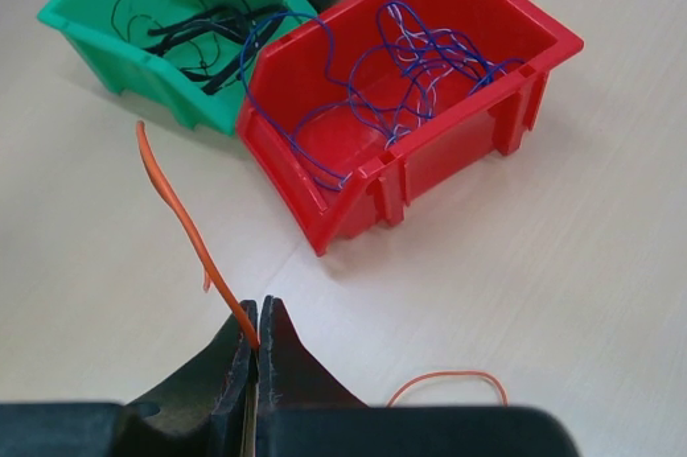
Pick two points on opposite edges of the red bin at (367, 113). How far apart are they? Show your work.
Physical span ≈ 18.4 cm
Edge pixels: (268, 175), (537, 7)
Span in the image = sqrt((537 - 268)^2 + (175 - 7)^2) = 317 px
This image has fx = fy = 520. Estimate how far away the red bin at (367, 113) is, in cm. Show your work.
Distance from the camera = focal length * physical span / span in the image = 520 * 18.4 / 317 = 30.2 cm
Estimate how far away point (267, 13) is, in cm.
40.3
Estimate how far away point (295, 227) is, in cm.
36.0
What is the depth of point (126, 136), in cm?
43.4
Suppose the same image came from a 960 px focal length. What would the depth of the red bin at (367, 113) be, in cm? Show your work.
Distance from the camera = focal length * physical span / span in the image = 960 * 18.4 / 317 = 55.7 cm
